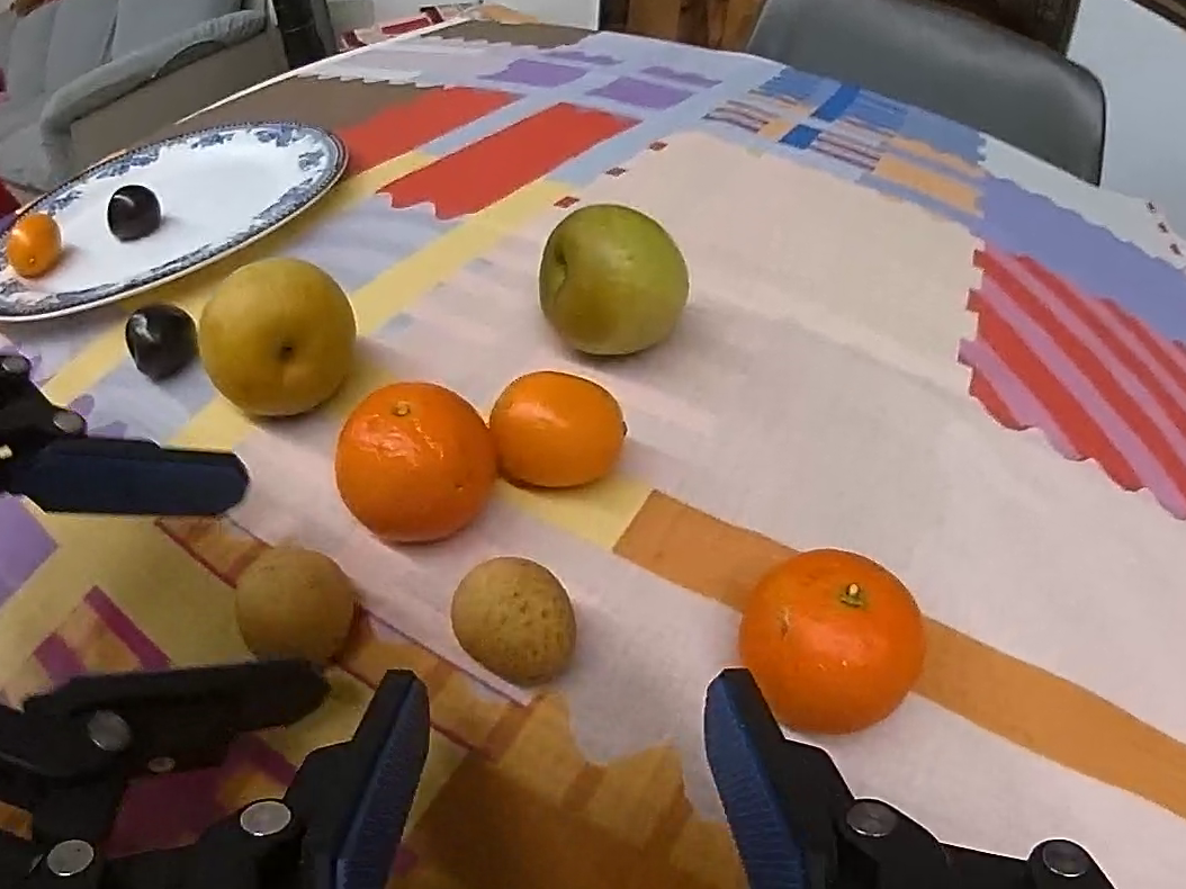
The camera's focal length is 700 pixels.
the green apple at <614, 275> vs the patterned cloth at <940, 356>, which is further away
patterned cloth
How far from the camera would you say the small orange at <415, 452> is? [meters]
0.156
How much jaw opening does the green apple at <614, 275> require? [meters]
0.047
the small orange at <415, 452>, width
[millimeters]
39
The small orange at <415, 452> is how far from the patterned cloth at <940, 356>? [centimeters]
20.5
